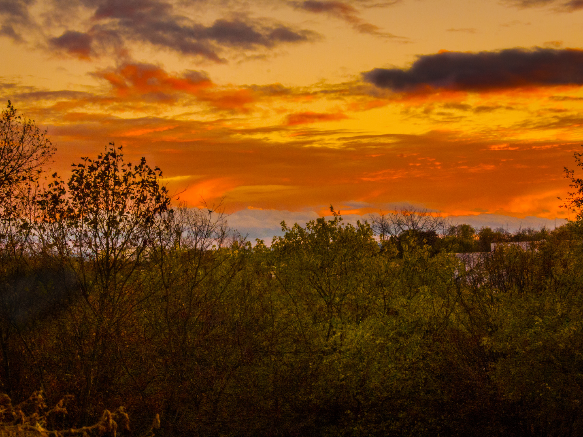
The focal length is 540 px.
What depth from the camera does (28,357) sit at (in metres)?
24.0

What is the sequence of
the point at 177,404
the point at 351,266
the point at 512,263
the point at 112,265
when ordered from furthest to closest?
the point at 512,263 → the point at 351,266 → the point at 177,404 → the point at 112,265

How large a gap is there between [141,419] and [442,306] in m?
21.0

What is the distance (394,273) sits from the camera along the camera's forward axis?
4138 centimetres

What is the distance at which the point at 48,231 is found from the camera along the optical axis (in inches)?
934

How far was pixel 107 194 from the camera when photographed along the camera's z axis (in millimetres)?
23661

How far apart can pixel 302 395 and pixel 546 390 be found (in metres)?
12.7

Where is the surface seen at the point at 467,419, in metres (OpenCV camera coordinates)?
(9.85, 11.25, 30.02)

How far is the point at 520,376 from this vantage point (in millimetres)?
25130

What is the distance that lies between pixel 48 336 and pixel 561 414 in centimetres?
2351

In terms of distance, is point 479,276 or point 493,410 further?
point 479,276

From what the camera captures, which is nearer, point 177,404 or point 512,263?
point 177,404

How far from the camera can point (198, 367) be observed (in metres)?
28.8

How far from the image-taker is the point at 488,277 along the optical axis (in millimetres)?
46890

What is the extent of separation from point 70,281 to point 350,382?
51.6 feet

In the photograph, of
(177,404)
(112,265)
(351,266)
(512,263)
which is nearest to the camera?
(112,265)

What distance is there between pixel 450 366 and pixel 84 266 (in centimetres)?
2151

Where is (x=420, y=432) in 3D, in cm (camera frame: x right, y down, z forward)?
(725, 1205, 3023)

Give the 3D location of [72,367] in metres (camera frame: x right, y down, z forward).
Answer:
(-9.69, 6.58, 24.05)

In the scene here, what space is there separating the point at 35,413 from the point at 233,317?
25.7 metres

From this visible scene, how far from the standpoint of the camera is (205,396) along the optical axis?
29.0m

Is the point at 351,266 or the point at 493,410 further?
the point at 351,266

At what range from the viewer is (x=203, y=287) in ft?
103
